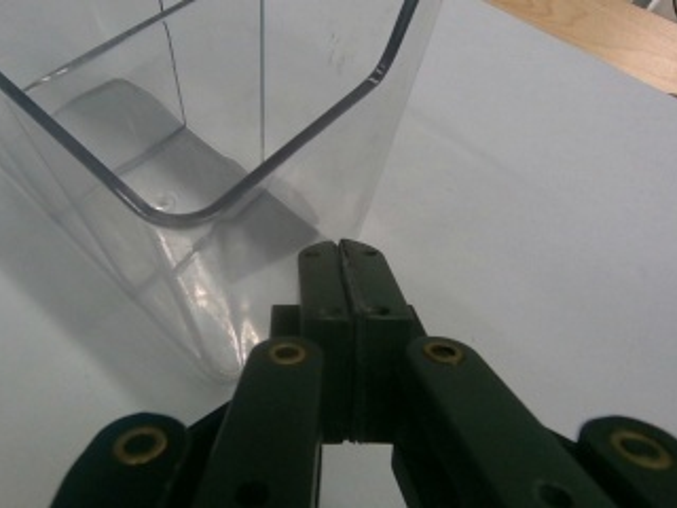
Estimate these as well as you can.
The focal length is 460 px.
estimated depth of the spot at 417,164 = 18.2 centimeters
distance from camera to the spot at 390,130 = 18.6 centimeters
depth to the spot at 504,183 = 18.2 centimeters
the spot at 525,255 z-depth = 16.7 centimeters
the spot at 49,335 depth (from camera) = 13.0 centimeters
